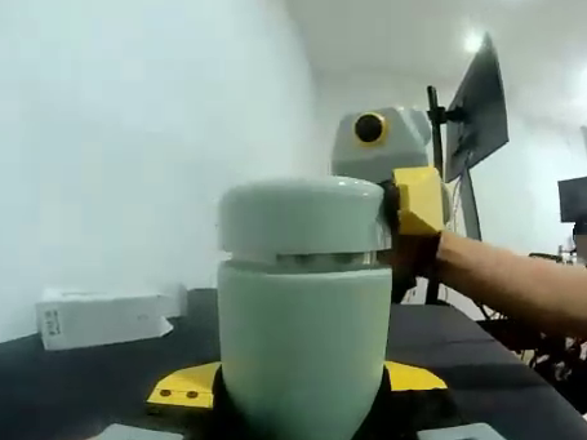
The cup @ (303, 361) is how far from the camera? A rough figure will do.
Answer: ~7cm
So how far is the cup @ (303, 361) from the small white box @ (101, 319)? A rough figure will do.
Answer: ~33cm
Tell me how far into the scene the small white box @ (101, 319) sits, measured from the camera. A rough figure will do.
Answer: ~27cm
